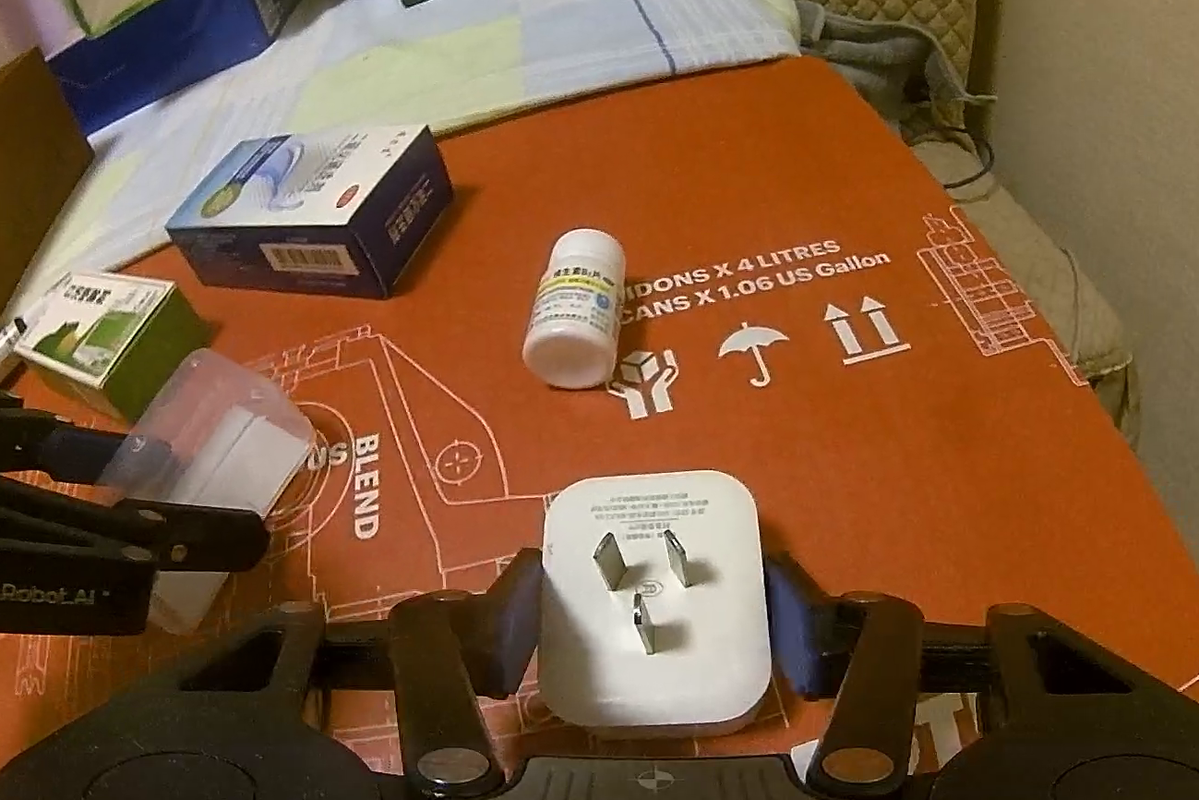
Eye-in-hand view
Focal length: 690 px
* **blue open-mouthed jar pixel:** not in view
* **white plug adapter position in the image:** <654, 608>
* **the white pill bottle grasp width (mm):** 27
